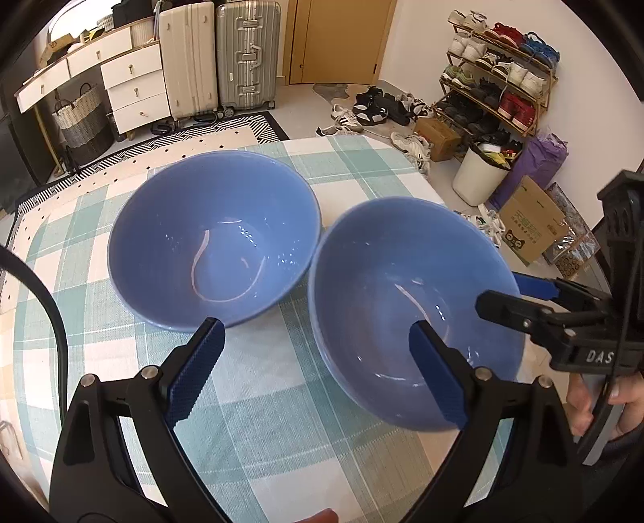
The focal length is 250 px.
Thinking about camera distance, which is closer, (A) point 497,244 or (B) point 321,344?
(B) point 321,344

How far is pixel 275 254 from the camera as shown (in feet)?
0.679

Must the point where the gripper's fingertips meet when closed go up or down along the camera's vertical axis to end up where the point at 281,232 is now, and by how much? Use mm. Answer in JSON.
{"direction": "up", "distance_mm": 51}

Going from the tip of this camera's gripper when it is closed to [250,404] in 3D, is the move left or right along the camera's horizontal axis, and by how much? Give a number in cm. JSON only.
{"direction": "left", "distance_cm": 5.1}

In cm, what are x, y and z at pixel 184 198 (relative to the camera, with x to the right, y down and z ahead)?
(-11.8, -4.9, 19.7)

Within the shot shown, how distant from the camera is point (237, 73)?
99.4cm

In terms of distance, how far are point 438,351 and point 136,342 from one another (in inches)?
9.34

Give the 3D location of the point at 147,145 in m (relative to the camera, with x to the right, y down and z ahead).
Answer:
(-0.892, -0.573, 1.002)

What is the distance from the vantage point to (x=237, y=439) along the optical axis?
5.64 inches

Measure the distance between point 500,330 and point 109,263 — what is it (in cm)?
27.6

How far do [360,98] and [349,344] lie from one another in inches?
63.67

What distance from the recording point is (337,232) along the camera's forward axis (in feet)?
0.482

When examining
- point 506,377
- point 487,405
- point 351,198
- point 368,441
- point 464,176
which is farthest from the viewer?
point 464,176

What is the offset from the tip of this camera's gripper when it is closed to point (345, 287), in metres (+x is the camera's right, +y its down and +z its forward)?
(0.021, -0.010, 0.045)

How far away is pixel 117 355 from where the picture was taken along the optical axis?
162mm

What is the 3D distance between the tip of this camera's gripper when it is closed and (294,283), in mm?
22

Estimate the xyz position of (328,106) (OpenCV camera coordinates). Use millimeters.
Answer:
(84, -934, 1383)

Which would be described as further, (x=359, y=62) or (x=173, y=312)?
(x=359, y=62)

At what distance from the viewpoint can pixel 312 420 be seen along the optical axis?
16.1cm

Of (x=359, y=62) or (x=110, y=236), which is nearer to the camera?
(x=110, y=236)

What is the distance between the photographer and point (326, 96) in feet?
4.874

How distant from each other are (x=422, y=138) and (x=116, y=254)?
130.2 centimetres

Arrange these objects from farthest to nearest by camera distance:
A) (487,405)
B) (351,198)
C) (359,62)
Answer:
(359,62) → (351,198) → (487,405)

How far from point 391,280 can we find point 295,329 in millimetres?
92

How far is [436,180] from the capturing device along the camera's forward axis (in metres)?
1.065

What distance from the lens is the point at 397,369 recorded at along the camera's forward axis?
170 mm

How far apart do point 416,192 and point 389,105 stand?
4.397 ft
